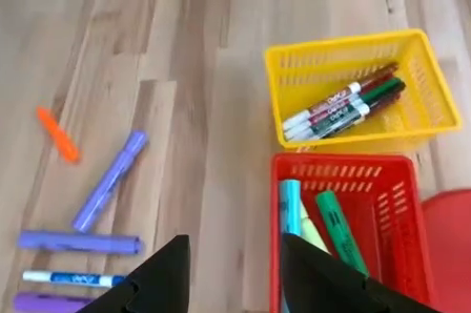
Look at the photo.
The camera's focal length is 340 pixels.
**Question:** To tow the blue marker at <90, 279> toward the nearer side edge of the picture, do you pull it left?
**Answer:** yes

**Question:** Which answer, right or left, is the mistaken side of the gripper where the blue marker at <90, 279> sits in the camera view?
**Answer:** right

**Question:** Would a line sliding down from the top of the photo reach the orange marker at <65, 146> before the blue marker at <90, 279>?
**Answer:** yes

